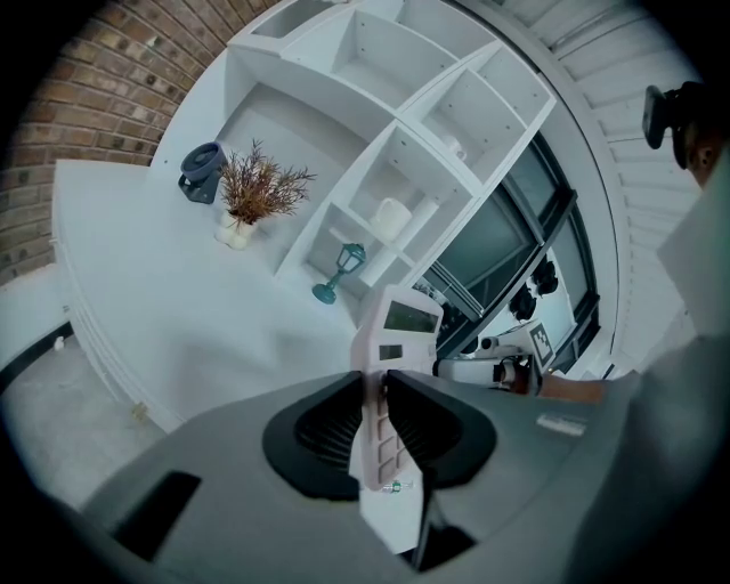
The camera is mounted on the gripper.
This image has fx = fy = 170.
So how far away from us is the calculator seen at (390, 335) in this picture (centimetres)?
12.4 centimetres.
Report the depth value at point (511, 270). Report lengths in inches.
45.8 inches.
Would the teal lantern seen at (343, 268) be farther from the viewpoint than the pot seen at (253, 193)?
Yes.
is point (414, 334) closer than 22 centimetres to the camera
Yes.
